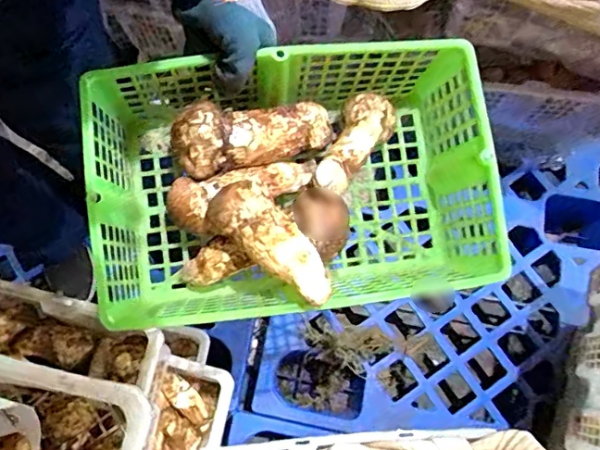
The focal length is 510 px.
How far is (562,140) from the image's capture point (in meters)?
1.044

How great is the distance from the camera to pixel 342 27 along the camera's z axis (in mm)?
760

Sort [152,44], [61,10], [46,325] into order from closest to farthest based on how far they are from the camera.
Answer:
[61,10] → [46,325] → [152,44]

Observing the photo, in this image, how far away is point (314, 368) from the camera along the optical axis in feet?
3.530

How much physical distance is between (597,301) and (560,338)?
21.6 cm

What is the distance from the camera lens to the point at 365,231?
21.05 inches

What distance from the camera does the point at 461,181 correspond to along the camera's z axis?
1.607 ft

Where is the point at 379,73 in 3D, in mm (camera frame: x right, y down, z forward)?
(75, -143, 487)

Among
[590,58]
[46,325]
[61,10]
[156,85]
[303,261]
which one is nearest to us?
[303,261]

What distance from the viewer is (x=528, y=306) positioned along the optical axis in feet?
3.416

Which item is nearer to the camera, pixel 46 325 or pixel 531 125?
pixel 46 325

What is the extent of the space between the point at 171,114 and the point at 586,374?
0.748 metres

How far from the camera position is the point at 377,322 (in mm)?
1037

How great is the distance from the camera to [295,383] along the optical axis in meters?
1.092

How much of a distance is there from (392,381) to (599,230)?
1.806ft

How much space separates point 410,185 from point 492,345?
61.0cm

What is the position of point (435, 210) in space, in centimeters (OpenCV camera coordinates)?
(13.9, -1.5, 53.4)

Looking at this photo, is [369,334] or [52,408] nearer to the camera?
[52,408]

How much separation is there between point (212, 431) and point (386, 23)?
1.940 ft

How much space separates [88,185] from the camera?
40.4cm

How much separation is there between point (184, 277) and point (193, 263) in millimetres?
19

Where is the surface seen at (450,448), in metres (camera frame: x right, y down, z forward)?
(0.226, 0.337, 0.794)
